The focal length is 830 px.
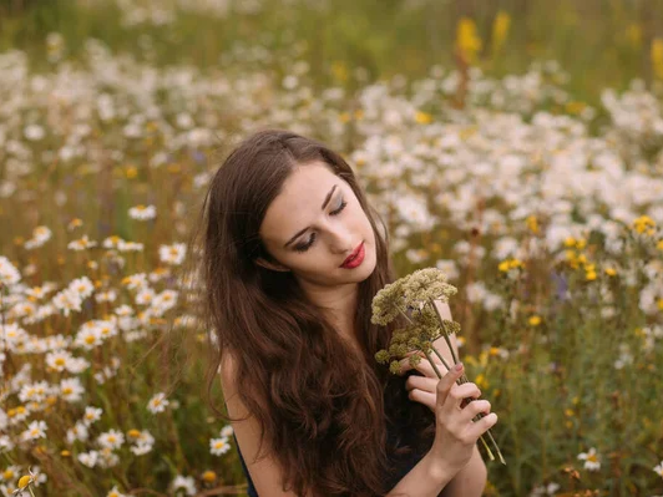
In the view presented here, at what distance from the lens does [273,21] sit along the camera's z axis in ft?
25.8

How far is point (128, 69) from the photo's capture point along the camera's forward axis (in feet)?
21.0

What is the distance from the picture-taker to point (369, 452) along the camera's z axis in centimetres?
175

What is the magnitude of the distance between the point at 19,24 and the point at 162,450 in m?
6.68

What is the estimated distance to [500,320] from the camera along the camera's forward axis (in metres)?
2.13

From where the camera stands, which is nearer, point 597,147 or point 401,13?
point 597,147

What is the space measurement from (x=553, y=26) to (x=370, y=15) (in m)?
1.92

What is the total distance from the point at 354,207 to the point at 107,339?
1024 mm

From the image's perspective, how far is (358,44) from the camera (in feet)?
23.2

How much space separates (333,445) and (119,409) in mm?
868

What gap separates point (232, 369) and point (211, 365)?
138 millimetres

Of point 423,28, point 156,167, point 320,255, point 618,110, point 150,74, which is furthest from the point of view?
point 423,28

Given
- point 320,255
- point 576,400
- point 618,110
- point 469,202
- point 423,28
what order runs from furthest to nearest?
point 423,28, point 618,110, point 469,202, point 576,400, point 320,255

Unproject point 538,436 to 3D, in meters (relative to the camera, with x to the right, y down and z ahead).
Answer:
(0.56, 0.51, 2.24)

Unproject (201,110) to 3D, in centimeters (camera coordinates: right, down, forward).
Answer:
(-80, -85, 514)

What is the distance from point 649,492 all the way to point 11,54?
6053 mm

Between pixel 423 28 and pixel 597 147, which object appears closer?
pixel 597 147

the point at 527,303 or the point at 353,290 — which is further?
the point at 527,303

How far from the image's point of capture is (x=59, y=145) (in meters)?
4.68

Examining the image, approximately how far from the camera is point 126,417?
2.37 meters

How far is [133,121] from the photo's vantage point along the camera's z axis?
4.99 m

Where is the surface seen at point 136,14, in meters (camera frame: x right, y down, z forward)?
(-1.84, -2.22, 7.89)

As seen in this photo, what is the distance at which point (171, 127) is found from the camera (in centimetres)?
528
